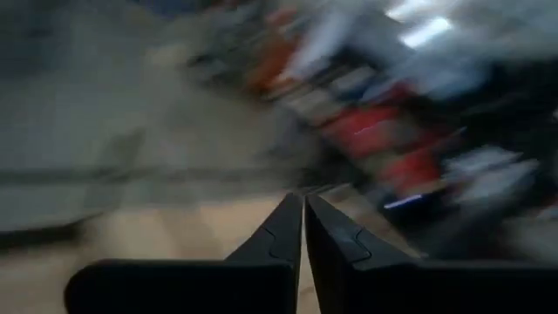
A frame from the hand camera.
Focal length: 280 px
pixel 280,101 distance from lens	3.37 m
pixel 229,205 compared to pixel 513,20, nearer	pixel 229,205
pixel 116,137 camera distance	1.80 m
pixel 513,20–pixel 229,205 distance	3.31 m
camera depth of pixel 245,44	3.56 m
